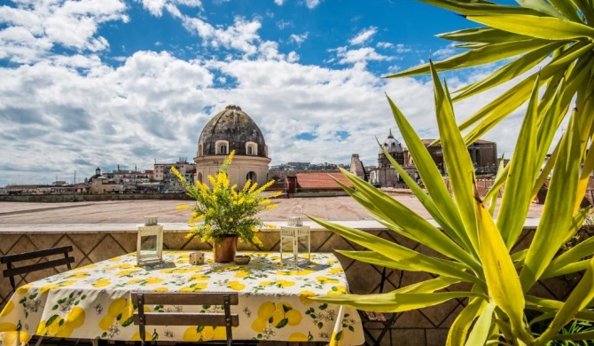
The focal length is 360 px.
Which is nearer to us in this shot, the wooden chair slat located at (186, 318) or the potted plant located at (225, 211)?
A) the potted plant B) the wooden chair slat
B
What is the depth value of the glass lantern located at (150, 242)?
A) 1.92 meters B) 3.17 meters C) 1.16 meters
A
Along its longest axis, how long is the wooden chair slat located at (186, 318)?
A) 0.83 meters B) 0.25 meters C) 0.56 meters D) 0.37 meters
D
Give me the width of the potted plant located at (225, 211), please.
A) 0.23 meters B) 0.78 meters C) 0.35 meters D) 0.52 meters
D
Quick check: width of the glass lantern located at (150, 242)?
A) 0.14 meters B) 0.05 meters C) 0.03 meters D) 0.08 meters
A
Give the true size of the glass lantern located at (150, 242) along its longest axis.
A) 0.14 meters B) 0.25 meters
B
